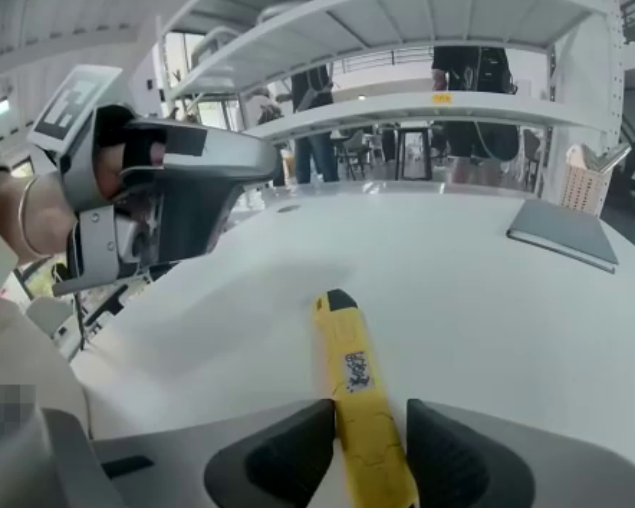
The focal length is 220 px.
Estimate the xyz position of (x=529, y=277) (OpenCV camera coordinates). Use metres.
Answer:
(0.210, 0.015, 0.154)

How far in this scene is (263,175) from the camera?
0.169 metres

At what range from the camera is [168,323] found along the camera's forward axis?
23.7 cm

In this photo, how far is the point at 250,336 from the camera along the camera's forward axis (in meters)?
0.182

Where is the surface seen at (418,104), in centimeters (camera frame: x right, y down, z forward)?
(30.2, -51.2, 61.7)

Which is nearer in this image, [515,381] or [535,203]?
[515,381]

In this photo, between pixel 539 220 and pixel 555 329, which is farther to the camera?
pixel 539 220

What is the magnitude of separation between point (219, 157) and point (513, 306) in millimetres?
253

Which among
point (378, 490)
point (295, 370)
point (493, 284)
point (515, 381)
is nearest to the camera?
point (378, 490)

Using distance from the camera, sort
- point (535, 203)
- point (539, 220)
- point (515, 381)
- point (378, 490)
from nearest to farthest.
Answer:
point (378, 490)
point (515, 381)
point (539, 220)
point (535, 203)

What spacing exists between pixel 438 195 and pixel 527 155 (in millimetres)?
3550

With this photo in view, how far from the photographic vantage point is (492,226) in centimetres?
26.8

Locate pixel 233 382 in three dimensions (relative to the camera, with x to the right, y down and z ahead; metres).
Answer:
(-0.065, 0.090, 0.142)

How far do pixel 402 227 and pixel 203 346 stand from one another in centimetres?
29.8

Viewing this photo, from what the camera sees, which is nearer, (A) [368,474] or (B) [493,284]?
(A) [368,474]

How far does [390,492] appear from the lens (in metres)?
0.055

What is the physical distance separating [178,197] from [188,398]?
0.496 feet

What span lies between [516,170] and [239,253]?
436.9 cm

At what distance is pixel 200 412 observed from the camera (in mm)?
124

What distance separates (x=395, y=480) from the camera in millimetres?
59

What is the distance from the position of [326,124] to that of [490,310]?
1.039 metres

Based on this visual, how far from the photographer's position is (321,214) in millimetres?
453

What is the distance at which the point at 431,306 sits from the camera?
0.158 metres
